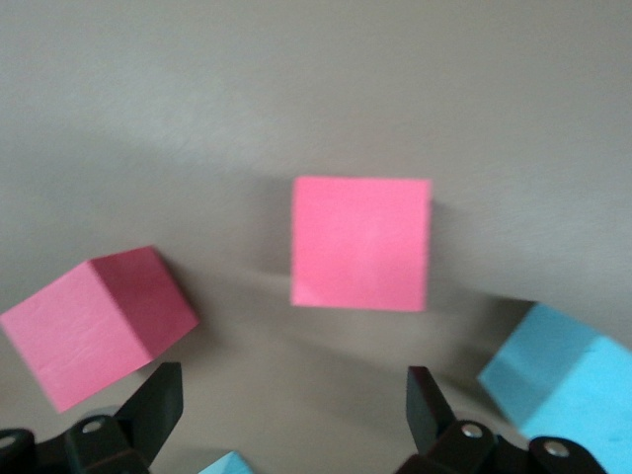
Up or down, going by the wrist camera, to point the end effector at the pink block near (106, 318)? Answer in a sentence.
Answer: Pointing the TCP at the pink block near (106, 318) means moving it in the image up.
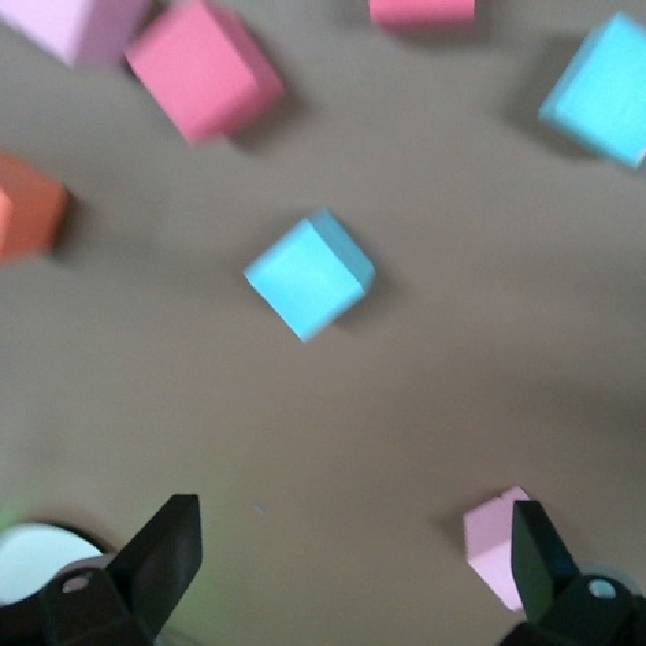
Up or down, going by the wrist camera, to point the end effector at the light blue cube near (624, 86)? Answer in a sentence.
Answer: Pointing the TCP at the light blue cube near (624, 86) means moving it in the image up.
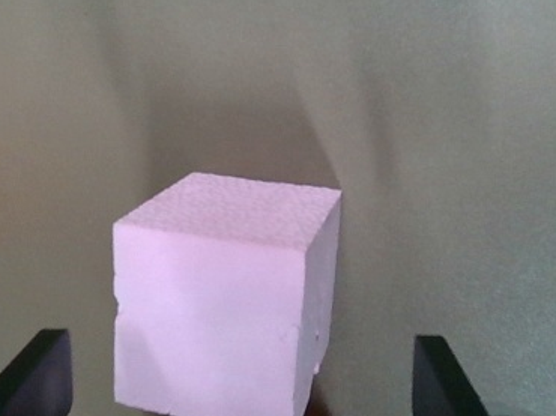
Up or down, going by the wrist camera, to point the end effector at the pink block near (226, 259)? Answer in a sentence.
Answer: Pointing the TCP at the pink block near (226, 259) means moving it in the image up.
